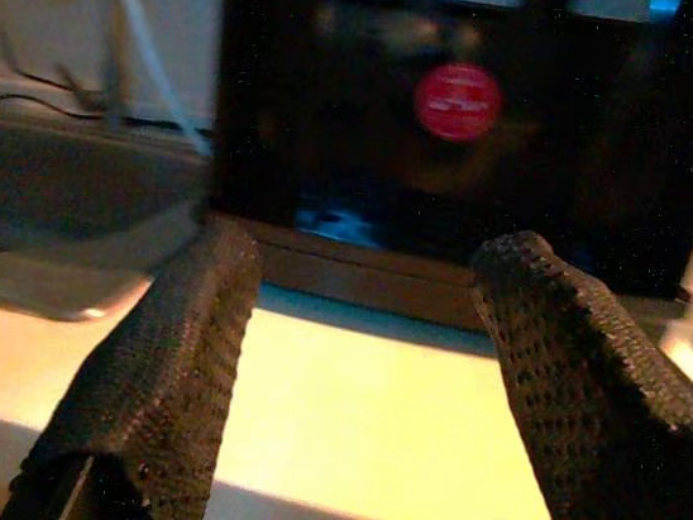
To pick up the round red sticker, how wide is it across? Use cm. Leave out the unit.

5.2

At what distance from the camera does the round red sticker appear? Use cm. Leave out the unit.

30.4

